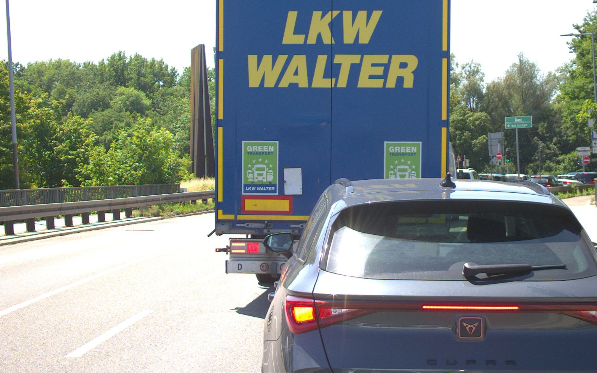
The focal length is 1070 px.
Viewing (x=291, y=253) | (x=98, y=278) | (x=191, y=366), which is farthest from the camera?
(x=98, y=278)

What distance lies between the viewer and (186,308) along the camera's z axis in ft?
38.5

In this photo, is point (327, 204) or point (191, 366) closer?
point (327, 204)

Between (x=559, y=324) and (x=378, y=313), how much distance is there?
0.71 metres

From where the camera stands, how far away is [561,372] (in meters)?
4.10

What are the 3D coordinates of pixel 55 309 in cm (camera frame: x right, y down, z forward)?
(-266, 140, 1178)

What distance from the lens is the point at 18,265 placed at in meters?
17.3

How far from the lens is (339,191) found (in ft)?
19.6

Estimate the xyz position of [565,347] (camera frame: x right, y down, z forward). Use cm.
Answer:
(106, 65, 420)

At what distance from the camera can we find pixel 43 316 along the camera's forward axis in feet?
36.5

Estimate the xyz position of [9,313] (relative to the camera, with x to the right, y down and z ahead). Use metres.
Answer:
(-3.04, 1.38, 11.29)

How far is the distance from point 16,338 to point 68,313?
1860 mm

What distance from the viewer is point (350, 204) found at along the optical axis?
5137mm

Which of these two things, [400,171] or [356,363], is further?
[400,171]

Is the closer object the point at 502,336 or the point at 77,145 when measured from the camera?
the point at 502,336

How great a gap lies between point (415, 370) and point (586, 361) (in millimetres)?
663

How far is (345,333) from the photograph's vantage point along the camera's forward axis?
4.22m

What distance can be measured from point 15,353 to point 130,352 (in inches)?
37.7

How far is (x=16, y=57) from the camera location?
3604cm

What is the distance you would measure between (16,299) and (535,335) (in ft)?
31.2

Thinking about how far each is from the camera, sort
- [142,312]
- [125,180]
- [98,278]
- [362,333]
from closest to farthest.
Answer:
[362,333]
[142,312]
[98,278]
[125,180]

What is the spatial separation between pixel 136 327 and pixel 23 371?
236 cm

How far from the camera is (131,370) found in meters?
8.10
